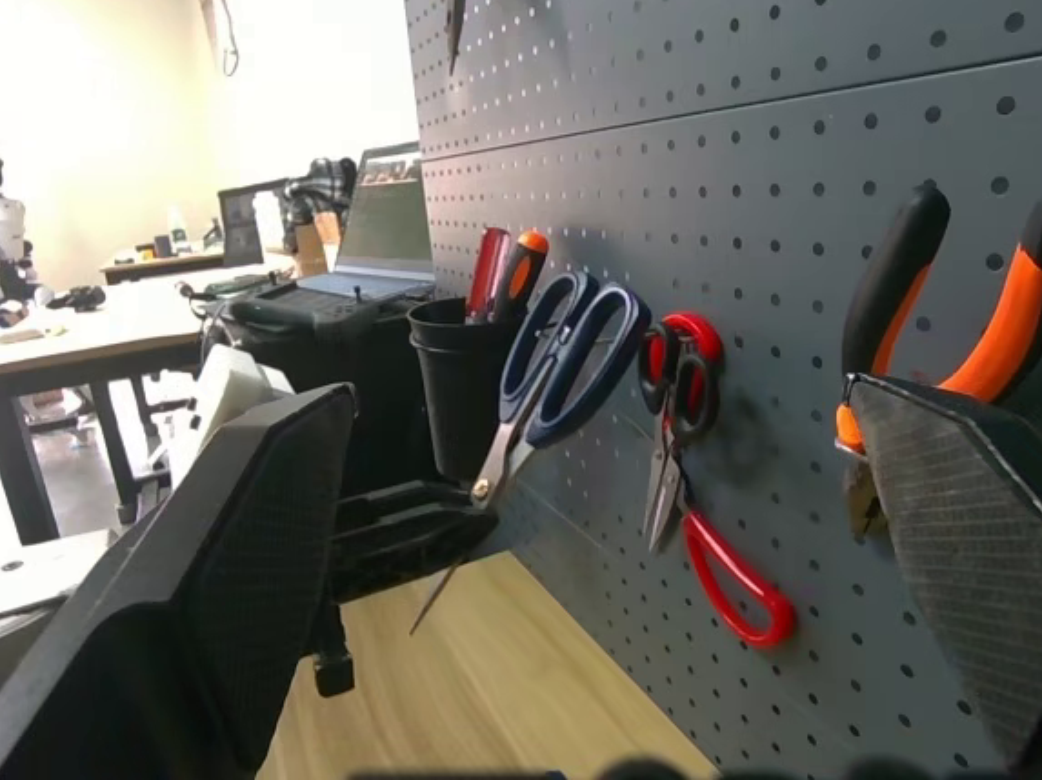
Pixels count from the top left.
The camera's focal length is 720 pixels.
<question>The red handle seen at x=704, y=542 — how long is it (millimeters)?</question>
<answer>~72 mm</answer>
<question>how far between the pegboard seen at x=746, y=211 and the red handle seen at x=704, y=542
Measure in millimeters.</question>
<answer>~175 mm</answer>
